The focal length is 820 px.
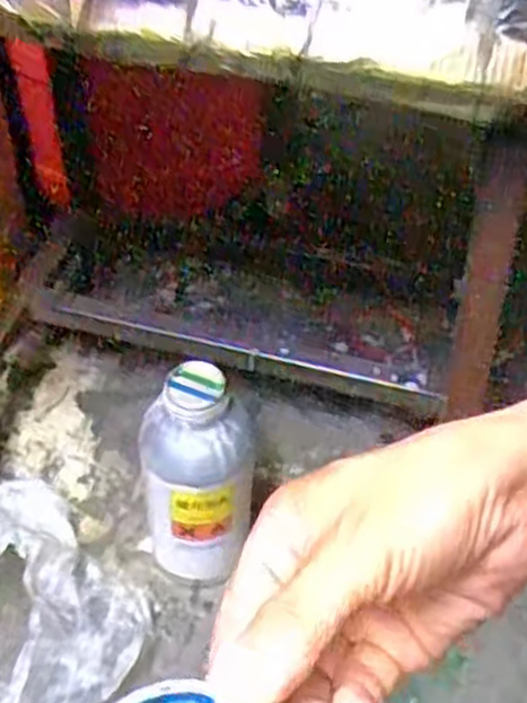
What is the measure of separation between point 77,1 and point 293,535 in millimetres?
264

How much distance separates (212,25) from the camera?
1.216 ft

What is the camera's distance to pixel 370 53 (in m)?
0.36

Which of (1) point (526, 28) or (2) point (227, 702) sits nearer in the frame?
(2) point (227, 702)

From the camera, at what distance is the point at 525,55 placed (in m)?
0.35

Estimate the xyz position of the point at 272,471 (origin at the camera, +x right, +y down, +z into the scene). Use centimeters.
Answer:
(0.9, 11.4, 79.8)

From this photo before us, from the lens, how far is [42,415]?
82.8cm

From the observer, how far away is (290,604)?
0.23 metres

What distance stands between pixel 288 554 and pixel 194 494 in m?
0.36

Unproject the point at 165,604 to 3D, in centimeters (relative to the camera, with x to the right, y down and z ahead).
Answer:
(-8.1, 20.9, 70.0)

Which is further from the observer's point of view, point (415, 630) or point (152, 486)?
point (152, 486)

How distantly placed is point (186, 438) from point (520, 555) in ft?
1.18

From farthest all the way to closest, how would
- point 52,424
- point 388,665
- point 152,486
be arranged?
point 52,424
point 152,486
point 388,665

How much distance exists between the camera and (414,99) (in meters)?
0.37

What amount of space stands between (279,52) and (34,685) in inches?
18.84

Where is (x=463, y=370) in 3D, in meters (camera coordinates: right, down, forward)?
(0.164, 0.015, 0.677)

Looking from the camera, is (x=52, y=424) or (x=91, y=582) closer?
(x=91, y=582)

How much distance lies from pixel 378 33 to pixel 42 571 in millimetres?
471

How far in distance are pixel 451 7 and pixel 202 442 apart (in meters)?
0.35

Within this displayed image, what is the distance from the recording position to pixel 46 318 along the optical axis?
77.3 centimetres

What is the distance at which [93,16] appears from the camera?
376 mm

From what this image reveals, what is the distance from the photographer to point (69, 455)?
0.80 meters

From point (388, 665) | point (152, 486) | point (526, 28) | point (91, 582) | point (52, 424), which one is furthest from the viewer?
point (52, 424)
